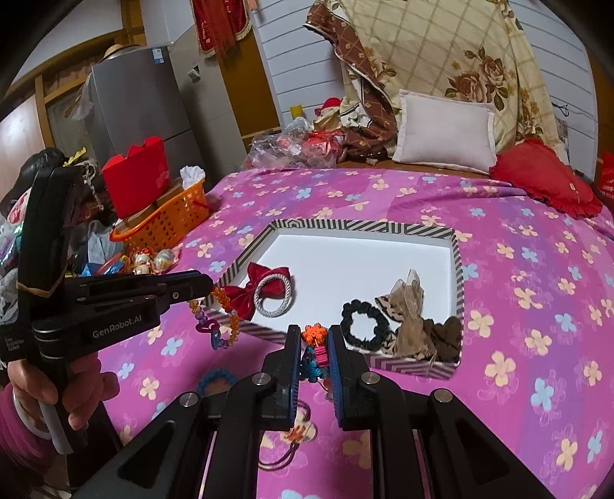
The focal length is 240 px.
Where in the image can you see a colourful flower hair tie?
[315,351]

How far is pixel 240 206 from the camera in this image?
64.3 cm

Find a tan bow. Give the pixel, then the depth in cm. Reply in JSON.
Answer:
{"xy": [410, 314], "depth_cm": 22.6}

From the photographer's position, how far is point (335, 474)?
152 mm

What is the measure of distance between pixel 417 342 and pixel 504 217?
40.0cm

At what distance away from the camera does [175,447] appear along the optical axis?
0.136 ft

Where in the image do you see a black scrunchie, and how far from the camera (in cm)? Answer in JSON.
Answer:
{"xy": [364, 320], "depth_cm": 27.3}

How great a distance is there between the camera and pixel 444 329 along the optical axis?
195 millimetres

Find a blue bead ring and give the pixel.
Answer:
(215, 378)

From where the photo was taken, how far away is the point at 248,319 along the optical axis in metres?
0.318

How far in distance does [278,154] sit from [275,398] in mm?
990

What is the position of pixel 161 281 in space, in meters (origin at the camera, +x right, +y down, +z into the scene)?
(-0.115, 0.006, 0.158)

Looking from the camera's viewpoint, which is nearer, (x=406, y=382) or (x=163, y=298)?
(x=163, y=298)

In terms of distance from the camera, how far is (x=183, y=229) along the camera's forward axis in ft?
1.975

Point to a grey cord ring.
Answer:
(268, 293)

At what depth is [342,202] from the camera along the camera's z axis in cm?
53.0

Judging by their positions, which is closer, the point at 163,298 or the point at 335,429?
the point at 163,298

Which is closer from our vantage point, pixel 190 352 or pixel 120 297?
pixel 120 297

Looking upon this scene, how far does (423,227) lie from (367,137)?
653 mm

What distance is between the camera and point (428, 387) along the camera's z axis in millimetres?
194

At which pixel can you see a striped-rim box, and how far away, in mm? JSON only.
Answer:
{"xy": [458, 268], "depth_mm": 257}

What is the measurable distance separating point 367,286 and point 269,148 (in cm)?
81.9

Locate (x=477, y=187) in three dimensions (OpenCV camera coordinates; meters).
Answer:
(0.385, -0.194, 0.415)
